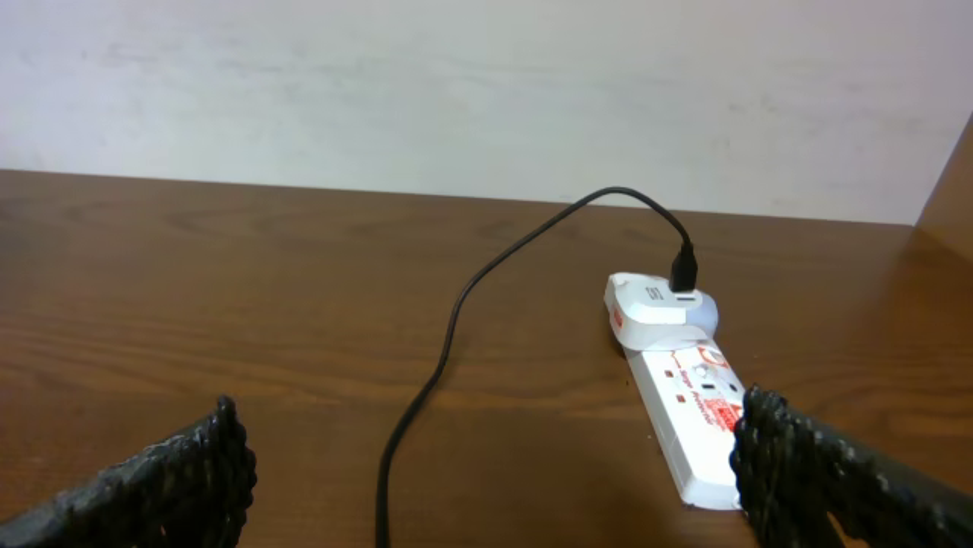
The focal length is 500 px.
To grasp the strip, the gripper must open about 2.5 in.
The estimate for the length of the strip is 6.1 in.
From the lens, the strip is about 11.8 in away.
